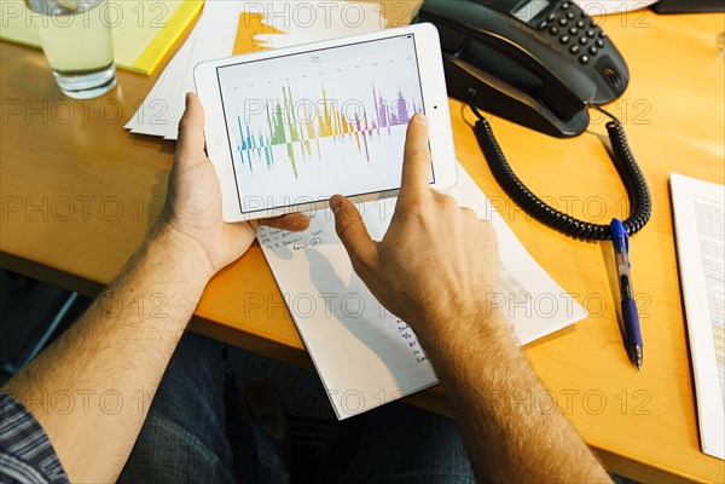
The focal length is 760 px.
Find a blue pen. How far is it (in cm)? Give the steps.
Location: (626, 292)
Endpoints: (616, 219), (637, 369)
Apparent size = √((637 - 616)² + (369 - 219)²) = 151 px
Physical size ≈ 13.1 cm
Distance = focal length · physical size / apparent size = 760 · 13.1 / 151 = 65.9 cm
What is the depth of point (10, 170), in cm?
71.7
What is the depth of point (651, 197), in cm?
73.1
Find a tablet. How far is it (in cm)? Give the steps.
Location: (323, 121)
Endpoints: (207, 150), (444, 90)
Apparent size = √((444 - 207)² + (150 - 90)²) = 244 px
Physical size ≈ 22.0 cm
Distance = focal length · physical size / apparent size = 760 · 22.0 / 244 = 68.5 cm
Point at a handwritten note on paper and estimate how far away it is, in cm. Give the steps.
Location: (373, 333)
Endpoints: (291, 311), (567, 294)
Apparent size = √((567 - 291)² + (311 - 294)²) = 277 px
Physical size ≈ 23.6 cm
Distance = focal length · physical size / apparent size = 760 · 23.6 / 277 = 64.8 cm
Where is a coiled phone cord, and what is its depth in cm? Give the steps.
Location: (552, 213)
Endpoints: (485, 155), (651, 208)
Apparent size = √((651 - 485)² + (208 - 155)²) = 174 px
Physical size ≈ 16.7 cm
Distance = focal length · physical size / apparent size = 760 · 16.7 / 174 = 72.9 cm
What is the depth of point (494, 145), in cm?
75.0
